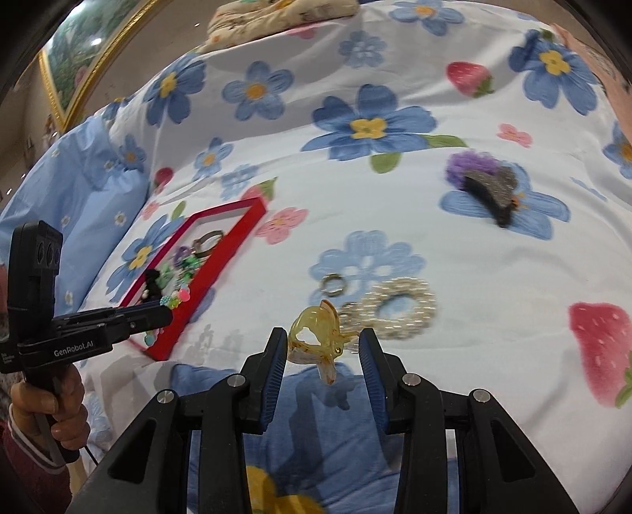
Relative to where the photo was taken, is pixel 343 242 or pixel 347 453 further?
pixel 343 242

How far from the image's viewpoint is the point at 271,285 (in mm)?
258

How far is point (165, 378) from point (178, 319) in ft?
0.29

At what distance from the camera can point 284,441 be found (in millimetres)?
125

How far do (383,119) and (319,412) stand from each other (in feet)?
1.73

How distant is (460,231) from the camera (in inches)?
8.54

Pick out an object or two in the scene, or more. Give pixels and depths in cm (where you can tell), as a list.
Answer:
- pearl bracelet (395, 308)
- purple-and-black hair clip (488, 184): 21.4 cm
- small ring (333, 285)

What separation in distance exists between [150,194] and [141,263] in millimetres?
399

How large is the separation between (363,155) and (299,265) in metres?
0.25

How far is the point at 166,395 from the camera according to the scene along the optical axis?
0.06 meters

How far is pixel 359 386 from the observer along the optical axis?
14.1 centimetres

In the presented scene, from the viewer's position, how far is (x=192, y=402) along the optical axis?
66 mm

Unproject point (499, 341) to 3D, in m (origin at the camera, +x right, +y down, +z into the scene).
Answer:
(0.129, 0.051, 0.136)

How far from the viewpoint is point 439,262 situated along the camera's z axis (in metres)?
0.20

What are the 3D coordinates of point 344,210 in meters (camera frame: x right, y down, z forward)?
(0.030, -0.078, 0.301)

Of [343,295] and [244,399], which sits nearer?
[244,399]

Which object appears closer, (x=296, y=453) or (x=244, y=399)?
(x=244, y=399)

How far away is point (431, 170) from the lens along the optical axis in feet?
1.01
